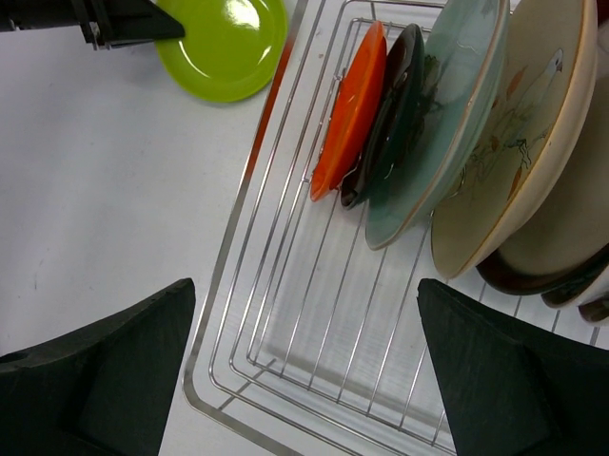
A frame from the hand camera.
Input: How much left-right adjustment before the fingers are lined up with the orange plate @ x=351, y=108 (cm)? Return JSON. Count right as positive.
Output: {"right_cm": 3.2}
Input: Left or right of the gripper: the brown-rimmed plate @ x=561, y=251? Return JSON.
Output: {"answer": "right"}
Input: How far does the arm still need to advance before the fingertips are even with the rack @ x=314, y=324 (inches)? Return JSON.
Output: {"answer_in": 4.0}
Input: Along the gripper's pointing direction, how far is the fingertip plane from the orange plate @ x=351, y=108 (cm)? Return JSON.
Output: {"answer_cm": 14.6}
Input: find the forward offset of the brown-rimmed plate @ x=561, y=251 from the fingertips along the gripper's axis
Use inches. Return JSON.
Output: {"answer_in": 1.8}
